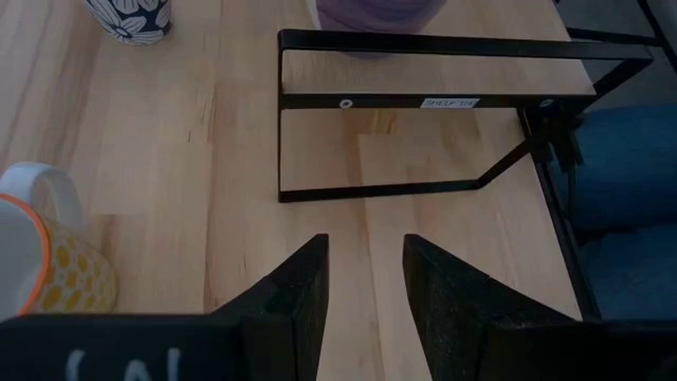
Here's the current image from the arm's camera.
The handle won't move. To reach it, does the yellow-patterned mug @ (57, 276) go up or down in the image?
up
Is the handle offset to the left relative to the end effector?
yes
Suppose the handle doesn't move. Would the blue floral mug @ (132, 19) have to travel farther from the camera or closer to the camera to reach it?
closer
In the image, is the yellow-patterned mug @ (57, 276) down or up with respect to the blue floral mug @ (132, 19)?
down
